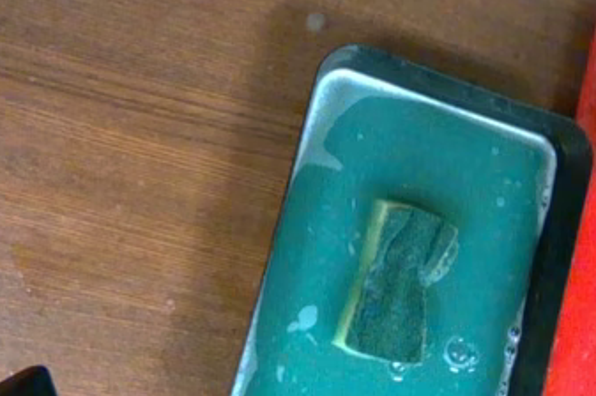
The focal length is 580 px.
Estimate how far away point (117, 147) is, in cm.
33.7
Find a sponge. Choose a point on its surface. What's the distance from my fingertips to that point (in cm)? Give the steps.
Where the fingertips would meet: pixel (340, 395), depth ≈ 9.5 cm
Sponge: pixel (409, 250), depth ≈ 35.8 cm
Forward = object depth − fingertip depth = 35.8 − 9.5 = 26.3 cm
Right of the fingertips ≈ 4.0 cm
Down from the fingertips ≈ 0.2 cm
Total distance = √(forward² + right² + down²) = √(26.3² + 4.0² + 0.2²) = 26.6 cm
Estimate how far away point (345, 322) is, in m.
0.354
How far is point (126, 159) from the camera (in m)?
0.337
